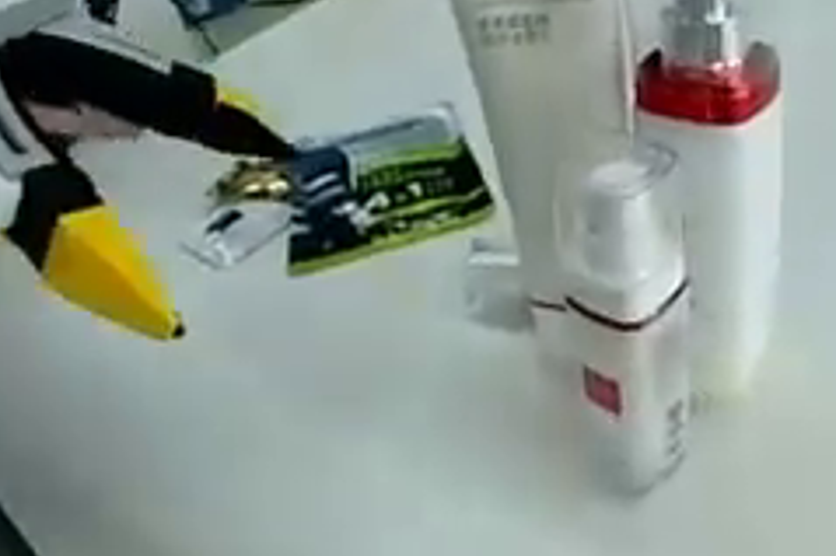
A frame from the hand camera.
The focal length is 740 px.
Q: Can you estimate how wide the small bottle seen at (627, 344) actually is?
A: Close to 3.5 centimetres.
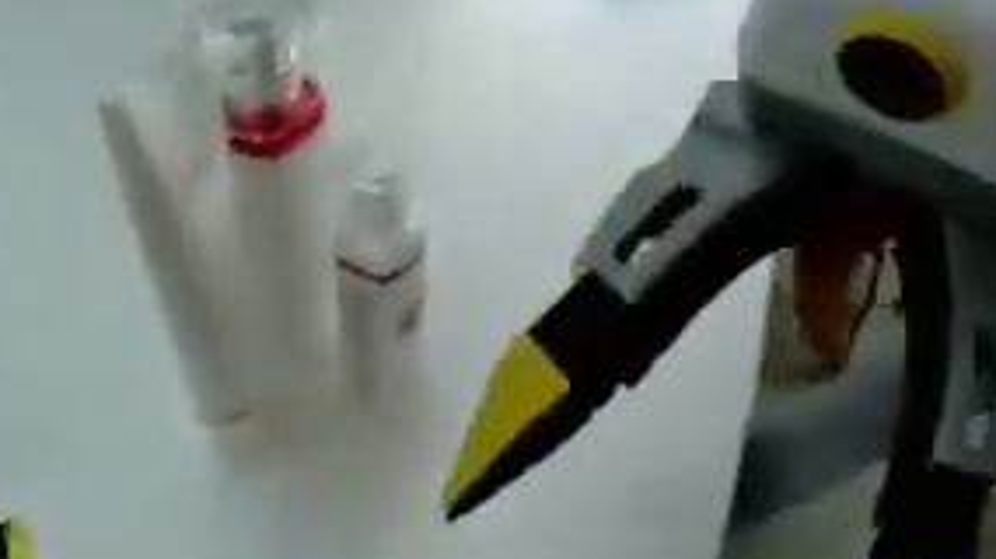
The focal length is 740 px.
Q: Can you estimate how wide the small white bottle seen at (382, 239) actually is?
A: Close to 3.2 centimetres.
